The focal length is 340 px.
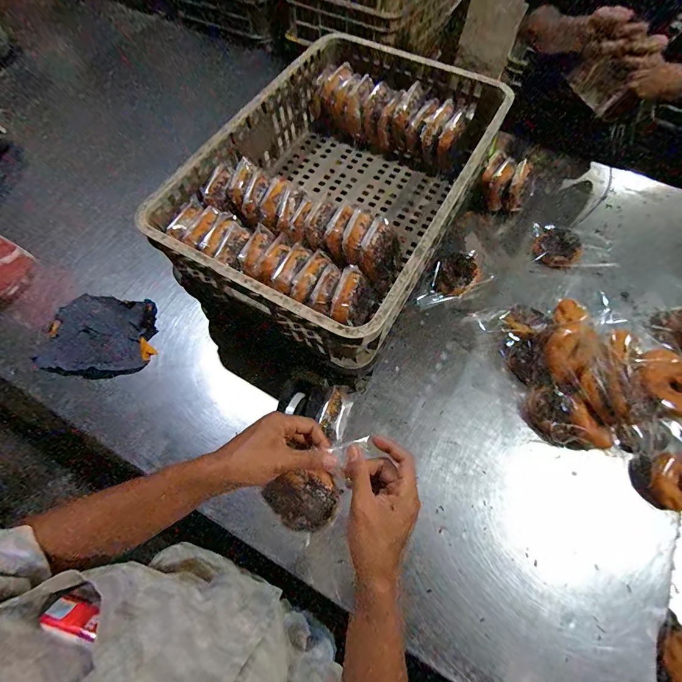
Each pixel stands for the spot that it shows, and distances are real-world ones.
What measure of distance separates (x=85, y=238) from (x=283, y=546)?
828mm

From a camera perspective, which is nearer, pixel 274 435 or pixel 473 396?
pixel 274 435

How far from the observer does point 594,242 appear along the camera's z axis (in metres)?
0.794

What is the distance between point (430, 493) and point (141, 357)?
0.625 metres

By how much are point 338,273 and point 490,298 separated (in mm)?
416

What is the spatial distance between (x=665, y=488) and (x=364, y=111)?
89.0 centimetres

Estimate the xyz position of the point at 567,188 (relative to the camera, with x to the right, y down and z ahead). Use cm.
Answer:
(58.6, -39.5, 88.5)

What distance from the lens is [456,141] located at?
0.672 meters

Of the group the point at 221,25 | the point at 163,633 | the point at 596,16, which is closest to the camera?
the point at 163,633

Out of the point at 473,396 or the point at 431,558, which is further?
the point at 473,396

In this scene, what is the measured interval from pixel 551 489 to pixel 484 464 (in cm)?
12.0

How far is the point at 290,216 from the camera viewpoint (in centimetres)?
57.9

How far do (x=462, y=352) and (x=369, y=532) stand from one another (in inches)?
18.23

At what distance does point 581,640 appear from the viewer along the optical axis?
0.519 m

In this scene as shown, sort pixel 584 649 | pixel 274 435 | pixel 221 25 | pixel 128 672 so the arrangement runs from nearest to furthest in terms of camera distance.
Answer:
pixel 128 672
pixel 274 435
pixel 584 649
pixel 221 25

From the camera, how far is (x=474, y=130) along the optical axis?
0.665m

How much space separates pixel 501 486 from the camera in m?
0.613

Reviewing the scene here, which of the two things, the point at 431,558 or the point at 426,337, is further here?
the point at 426,337

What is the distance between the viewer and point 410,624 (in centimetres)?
54.0

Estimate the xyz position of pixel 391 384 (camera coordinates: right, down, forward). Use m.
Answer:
(0.101, 0.087, 0.686)

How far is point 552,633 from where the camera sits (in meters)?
0.525

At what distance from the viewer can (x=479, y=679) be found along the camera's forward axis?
0.511 meters

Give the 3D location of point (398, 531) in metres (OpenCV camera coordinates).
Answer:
(0.058, 0.192, 0.346)
